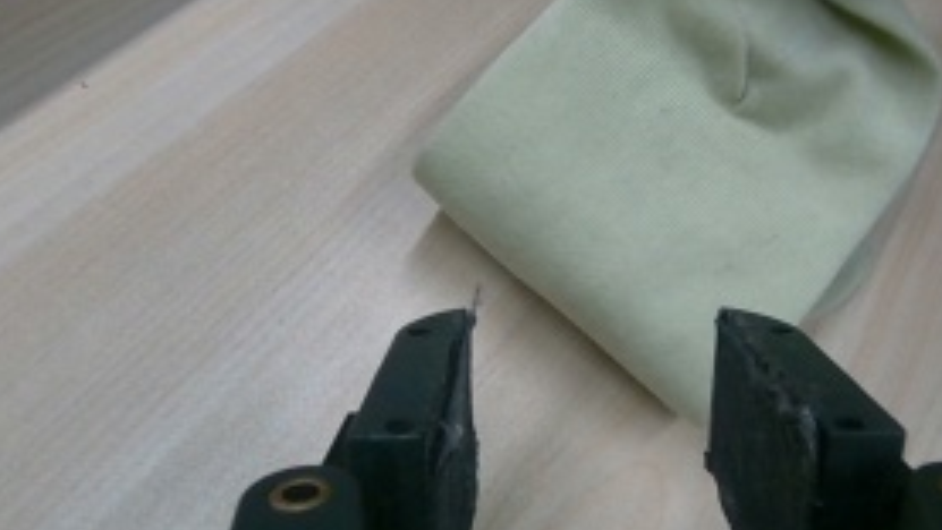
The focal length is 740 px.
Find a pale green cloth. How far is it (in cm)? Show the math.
Position in the image: (671, 157)
Edge pixels: (559, 0), (852, 264)
Apparent size = √((852 - 559)² + (264 - 0)²) = 394 px
Physical size ≈ 8.9 cm
Distance from the camera = focal length · physical size / apparent size = 740 · 8.9 / 394 = 16.7 cm
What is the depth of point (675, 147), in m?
0.17
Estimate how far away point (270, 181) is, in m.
0.17
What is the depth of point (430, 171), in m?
0.16
